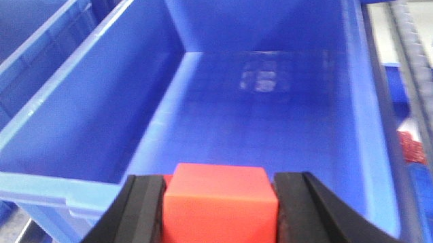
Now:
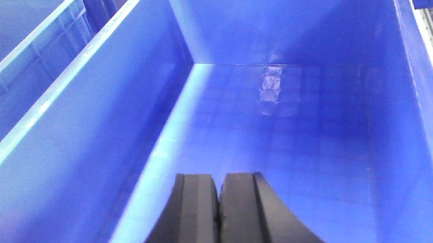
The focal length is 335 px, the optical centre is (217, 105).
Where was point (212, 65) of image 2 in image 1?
[201, 53]
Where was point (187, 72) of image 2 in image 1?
[180, 59]
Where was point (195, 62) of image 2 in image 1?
[186, 50]
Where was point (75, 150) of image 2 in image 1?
[89, 111]
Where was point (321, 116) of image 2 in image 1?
[293, 90]
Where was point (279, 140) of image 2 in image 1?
[257, 109]
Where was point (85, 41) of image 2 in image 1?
[91, 30]
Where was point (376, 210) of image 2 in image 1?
[332, 155]
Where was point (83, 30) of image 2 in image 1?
[89, 21]
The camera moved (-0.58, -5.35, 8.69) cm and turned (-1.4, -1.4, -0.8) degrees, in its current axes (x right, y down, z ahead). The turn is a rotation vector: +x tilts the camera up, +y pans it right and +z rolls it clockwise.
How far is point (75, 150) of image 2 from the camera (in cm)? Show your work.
Match in image 1: (89, 111)
Lens distortion: small
With the camera's turn undone = (89, 111) rotated by (1.4, 1.4, 0.8) degrees = (98, 101)
Shift in y = 101 - 150 = -49 px
Pixels from centre = 101 - 105 = -4 px
Depth = (focal length * move down - pixels from centre * move ahead) / shift = (335 * (-5.35) - (-4) * 8.69) / (-49) = (-1792.25 - (-34.76)) / (-49) = -1757.49 / (-49) = 35.9 cm
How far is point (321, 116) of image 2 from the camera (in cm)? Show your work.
Match in image 1: (293, 90)
Lens distortion: small
With the camera's turn undone = (293, 90) rotated by (1.4, 1.4, 0.8) degrees = (302, 83)
Shift in y = 83 - 116 = -33 px
Pixels from centre = 83 - 105 = -22 px
Depth = (focal length * move down - pixels from centre * move ahead) / shift = (335 * (-5.35) - (-22) * 8.69) / (-33) = (-1792.25 - (-191.18)) / (-33) = -1601.07 / (-33) = 48.5 cm
